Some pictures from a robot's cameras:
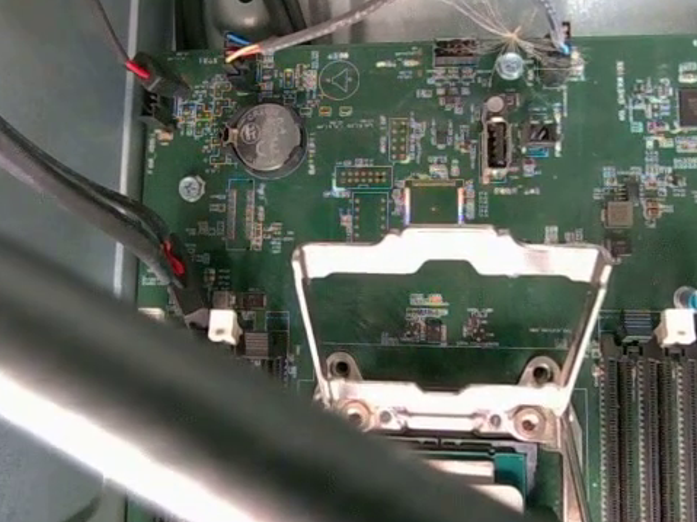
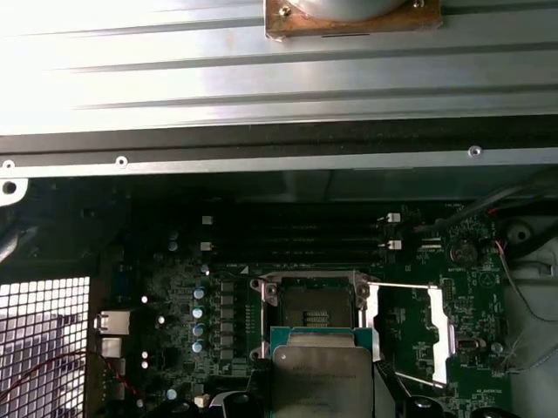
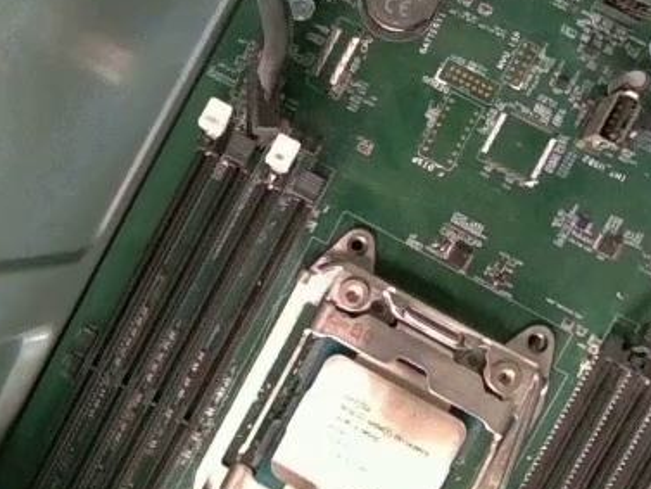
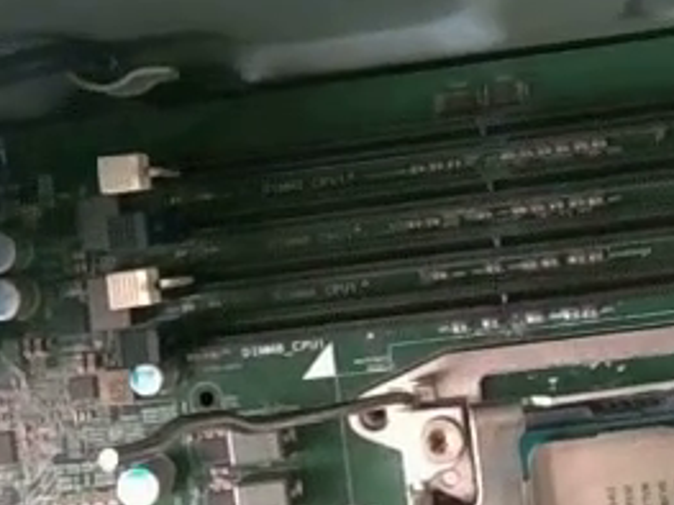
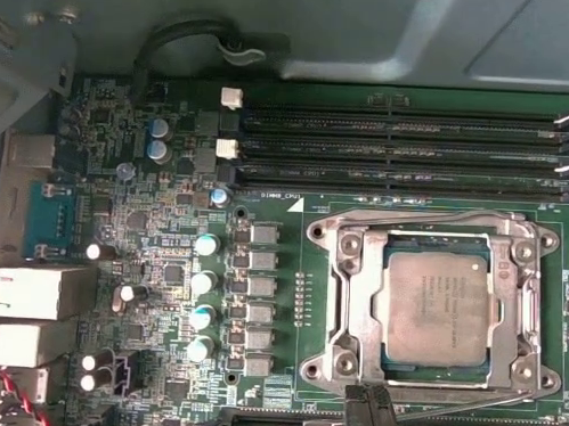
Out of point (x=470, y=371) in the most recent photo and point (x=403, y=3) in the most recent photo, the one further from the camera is point (x=470, y=371) in the most recent photo.
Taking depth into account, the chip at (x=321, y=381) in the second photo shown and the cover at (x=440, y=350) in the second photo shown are 11 cm apart.
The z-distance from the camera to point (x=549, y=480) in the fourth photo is 18 cm.
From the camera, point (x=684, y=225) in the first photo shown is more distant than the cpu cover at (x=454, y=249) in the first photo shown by 5 cm.
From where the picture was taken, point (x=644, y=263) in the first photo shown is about 15 cm away.
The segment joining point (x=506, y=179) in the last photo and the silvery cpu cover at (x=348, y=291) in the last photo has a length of 8 cm.
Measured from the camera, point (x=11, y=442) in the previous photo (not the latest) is 21 cm away.
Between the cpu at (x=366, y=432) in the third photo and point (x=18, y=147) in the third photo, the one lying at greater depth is the cpu at (x=366, y=432) in the third photo.
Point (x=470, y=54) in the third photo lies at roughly 19 cm from the camera.
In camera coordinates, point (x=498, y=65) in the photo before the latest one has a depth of 18 cm.
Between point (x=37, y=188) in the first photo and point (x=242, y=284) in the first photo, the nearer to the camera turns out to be point (x=37, y=188) in the first photo.
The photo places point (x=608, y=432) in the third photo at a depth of 19 cm.
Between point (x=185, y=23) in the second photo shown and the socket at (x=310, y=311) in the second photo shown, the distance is 29 cm.
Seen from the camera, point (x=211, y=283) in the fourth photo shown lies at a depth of 19 cm.
